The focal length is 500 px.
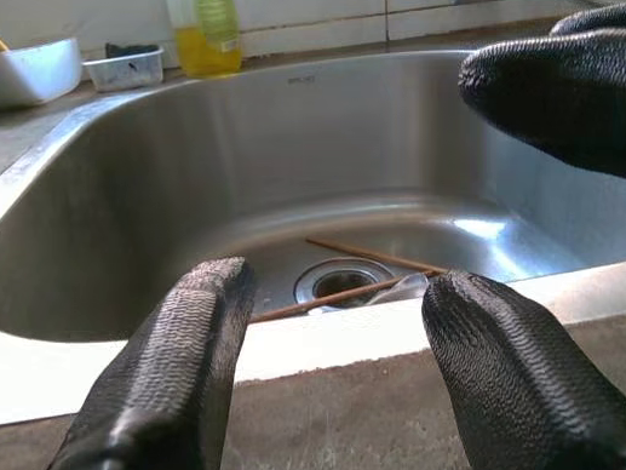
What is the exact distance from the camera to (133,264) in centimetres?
43.6

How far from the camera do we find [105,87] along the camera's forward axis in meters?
0.496

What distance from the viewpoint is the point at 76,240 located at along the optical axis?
1.101ft

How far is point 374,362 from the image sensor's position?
0.131 metres

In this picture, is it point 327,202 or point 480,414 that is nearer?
point 480,414

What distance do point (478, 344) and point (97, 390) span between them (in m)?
0.057

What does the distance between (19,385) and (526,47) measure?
6.34 inches

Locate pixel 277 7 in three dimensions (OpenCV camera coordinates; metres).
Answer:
(-0.040, -0.258, 0.557)

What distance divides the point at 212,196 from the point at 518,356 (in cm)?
50.2

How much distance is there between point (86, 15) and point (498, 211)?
49.7cm

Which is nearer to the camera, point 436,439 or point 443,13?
point 436,439

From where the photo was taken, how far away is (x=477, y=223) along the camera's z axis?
0.551m

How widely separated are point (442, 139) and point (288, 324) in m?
0.450

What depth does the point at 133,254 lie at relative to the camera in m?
0.439

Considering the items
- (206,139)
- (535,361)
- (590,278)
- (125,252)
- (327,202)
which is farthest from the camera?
(327,202)

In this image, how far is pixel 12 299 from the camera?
0.763 ft

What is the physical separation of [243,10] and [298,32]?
6.6 centimetres

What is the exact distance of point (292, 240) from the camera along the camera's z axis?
22.82 inches

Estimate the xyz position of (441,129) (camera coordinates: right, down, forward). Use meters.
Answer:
(0.142, -0.118, 0.548)

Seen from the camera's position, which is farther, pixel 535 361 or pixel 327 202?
pixel 327 202

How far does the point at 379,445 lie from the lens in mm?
109

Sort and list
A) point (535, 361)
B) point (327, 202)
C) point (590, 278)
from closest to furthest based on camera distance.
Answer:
point (535, 361), point (590, 278), point (327, 202)

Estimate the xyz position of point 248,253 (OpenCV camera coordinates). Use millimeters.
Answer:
(-73, 21, 560)
